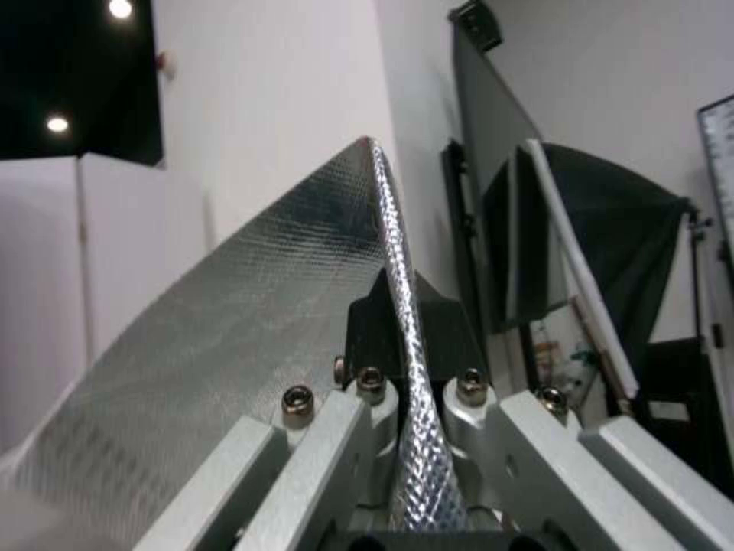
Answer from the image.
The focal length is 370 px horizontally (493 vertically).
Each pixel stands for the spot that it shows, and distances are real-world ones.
[INFO] the spot at pixel (604, 53) / the spot at pixel (240, 47) distance: 233 cm
[INFO] the spot at pixel (317, 146) / the spot at pixel (547, 279) distance: 82 cm
[INFO] the spot at pixel (431, 154) / the spot at pixel (701, 438) distance: 219 cm
[INFO] range to the spot at pixel (701, 438): 210 cm
